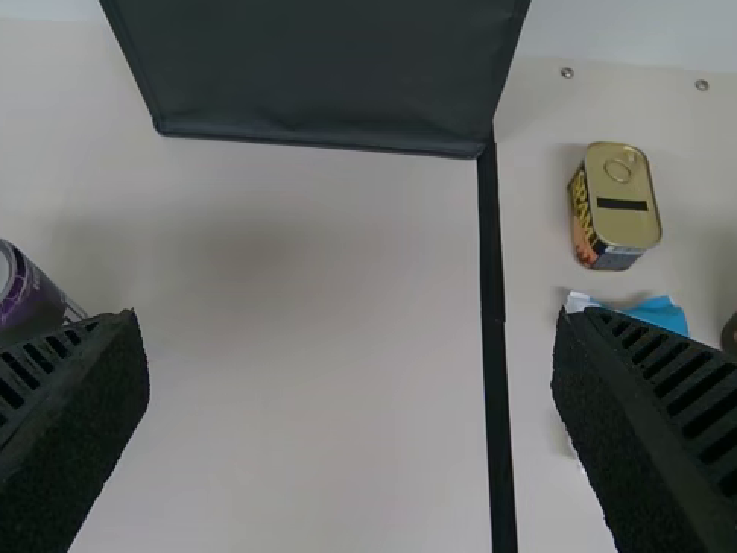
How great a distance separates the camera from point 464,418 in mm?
433

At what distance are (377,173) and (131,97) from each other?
0.235 m

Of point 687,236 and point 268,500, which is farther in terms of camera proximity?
point 687,236

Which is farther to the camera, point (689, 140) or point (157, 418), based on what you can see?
point (689, 140)

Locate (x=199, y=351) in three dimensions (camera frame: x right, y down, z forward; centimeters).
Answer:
(-12.5, 5.6, 44.9)

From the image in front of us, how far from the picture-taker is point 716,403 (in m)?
0.079

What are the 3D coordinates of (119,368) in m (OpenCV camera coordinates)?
(-0.044, 0.016, 0.106)

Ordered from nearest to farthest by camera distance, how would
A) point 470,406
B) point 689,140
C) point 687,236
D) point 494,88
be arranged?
point 470,406
point 494,88
point 687,236
point 689,140

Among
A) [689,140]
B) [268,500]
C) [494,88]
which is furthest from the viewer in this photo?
[689,140]

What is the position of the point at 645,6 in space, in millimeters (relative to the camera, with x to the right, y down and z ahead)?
(253, -246, 535)

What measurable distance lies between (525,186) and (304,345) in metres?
0.239

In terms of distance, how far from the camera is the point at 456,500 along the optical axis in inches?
16.06

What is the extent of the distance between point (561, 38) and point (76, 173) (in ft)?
1.513

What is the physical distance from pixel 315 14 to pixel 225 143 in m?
0.160

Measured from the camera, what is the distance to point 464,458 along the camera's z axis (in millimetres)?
421

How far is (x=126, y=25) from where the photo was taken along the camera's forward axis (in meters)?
0.432

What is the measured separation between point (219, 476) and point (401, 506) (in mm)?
127

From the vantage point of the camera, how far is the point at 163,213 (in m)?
0.499

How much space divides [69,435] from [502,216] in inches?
17.96

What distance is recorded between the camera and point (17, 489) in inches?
2.95

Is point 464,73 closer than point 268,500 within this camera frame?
No

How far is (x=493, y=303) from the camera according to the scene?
1.556ft

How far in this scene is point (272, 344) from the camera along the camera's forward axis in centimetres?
45.4
